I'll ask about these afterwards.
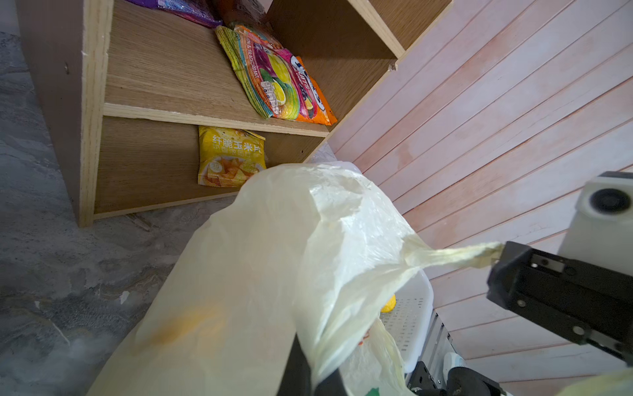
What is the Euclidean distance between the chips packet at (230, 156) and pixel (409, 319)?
Taking depth into account, the chips packet at (230, 156) and pixel (409, 319) are 44.5 centimeters apart.
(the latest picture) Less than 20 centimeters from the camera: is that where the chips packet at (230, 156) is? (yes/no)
no
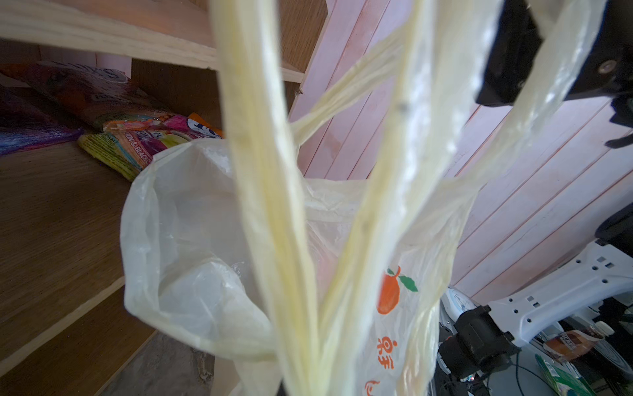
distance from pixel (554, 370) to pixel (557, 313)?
The straight-line distance between pixel (554, 370) and pixel (557, 313) is 45.0 centimeters.
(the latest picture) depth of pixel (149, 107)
The camera sees pixel (149, 107) at a depth of 29.1 centimeters.
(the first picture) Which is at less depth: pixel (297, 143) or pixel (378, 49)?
Between pixel (297, 143) and pixel (378, 49), the one closer to the camera is pixel (378, 49).
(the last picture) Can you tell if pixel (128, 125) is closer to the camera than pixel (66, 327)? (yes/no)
no
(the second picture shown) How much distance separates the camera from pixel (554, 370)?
Pixel (554, 370) is at a depth of 61.2 centimeters.
